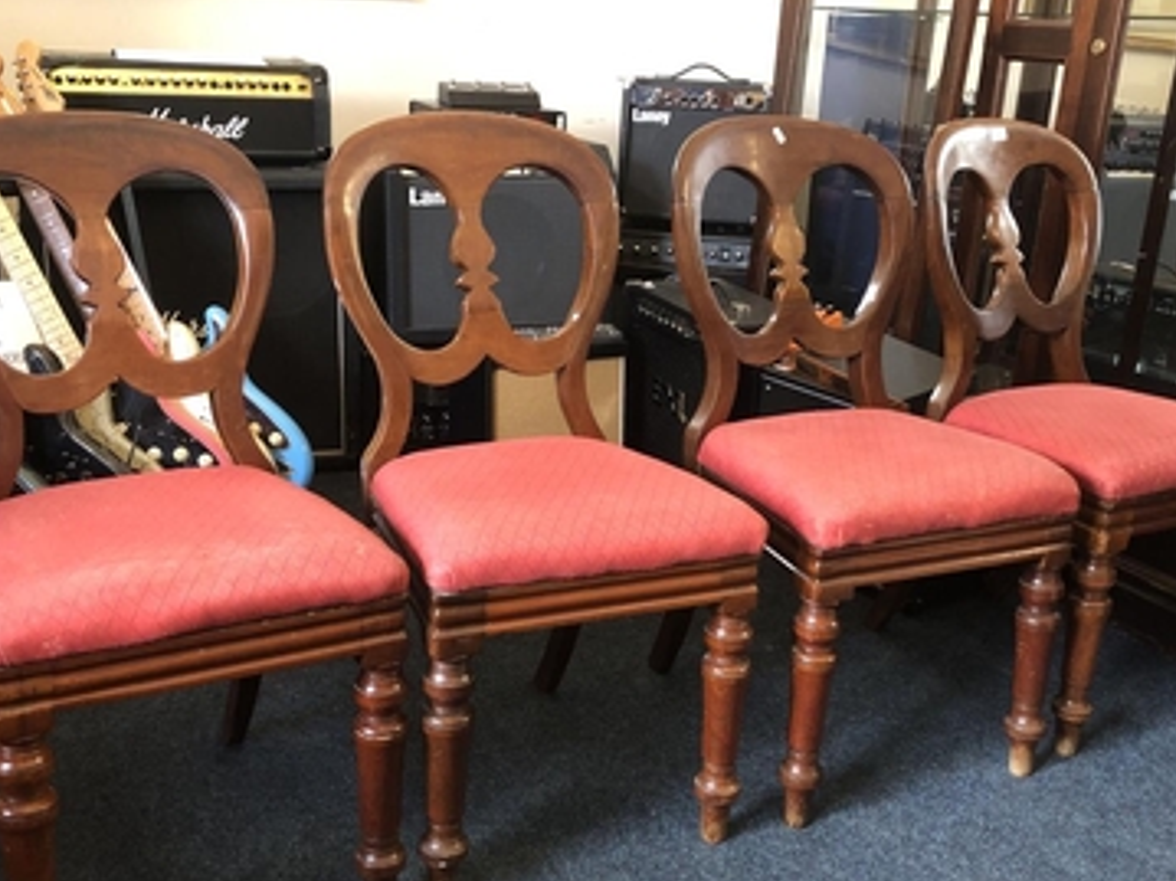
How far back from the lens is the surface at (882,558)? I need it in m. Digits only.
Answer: 2.455
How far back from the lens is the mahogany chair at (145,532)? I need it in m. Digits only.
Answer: 2.183
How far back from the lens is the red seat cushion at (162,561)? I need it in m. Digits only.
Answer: 2.130
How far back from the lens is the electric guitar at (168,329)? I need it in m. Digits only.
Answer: 3.081
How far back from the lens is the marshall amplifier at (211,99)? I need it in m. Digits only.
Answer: 3.336
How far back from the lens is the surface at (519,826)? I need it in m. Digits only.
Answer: 2.511
